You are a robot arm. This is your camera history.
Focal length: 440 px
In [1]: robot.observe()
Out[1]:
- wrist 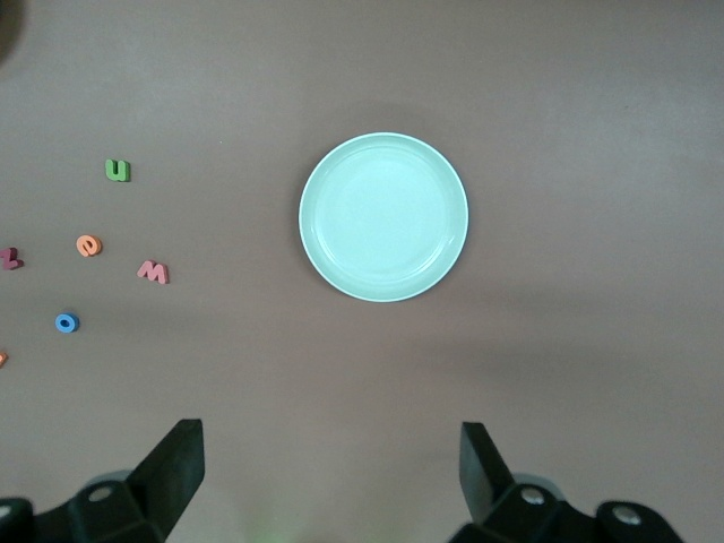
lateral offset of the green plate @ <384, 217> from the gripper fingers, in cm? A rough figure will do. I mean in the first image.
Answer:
right by 4 cm
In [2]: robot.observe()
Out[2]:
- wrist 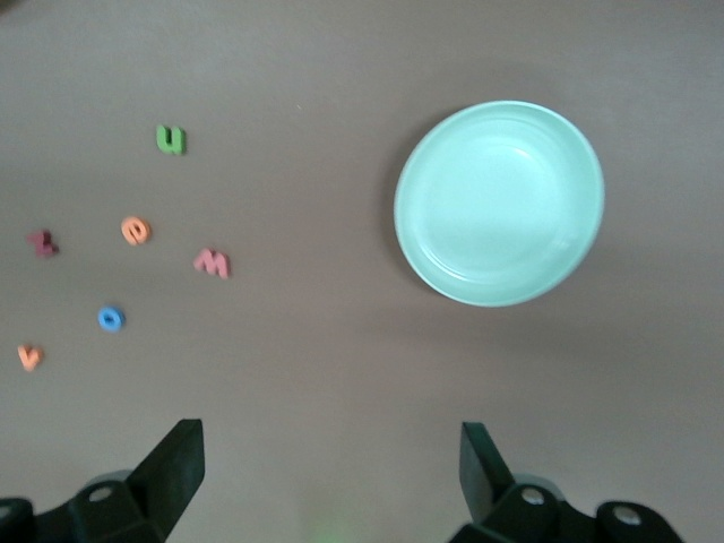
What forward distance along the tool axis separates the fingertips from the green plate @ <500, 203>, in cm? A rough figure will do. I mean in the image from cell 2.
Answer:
29 cm
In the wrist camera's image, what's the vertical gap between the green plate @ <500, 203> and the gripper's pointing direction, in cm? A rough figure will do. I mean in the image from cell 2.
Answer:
up by 10 cm
